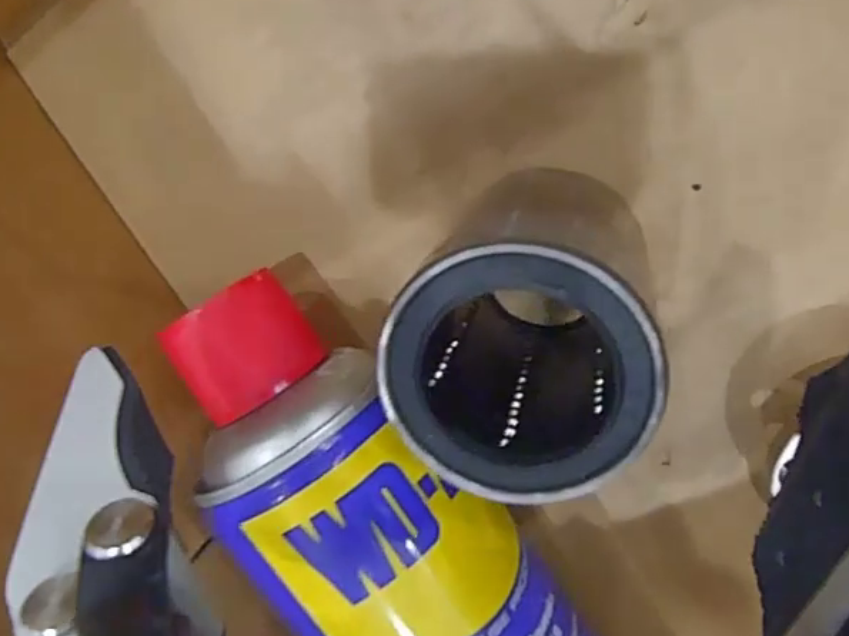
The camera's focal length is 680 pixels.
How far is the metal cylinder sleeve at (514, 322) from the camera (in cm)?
11.7
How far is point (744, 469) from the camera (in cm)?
19.2
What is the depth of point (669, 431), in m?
0.192
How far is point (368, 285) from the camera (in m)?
0.193
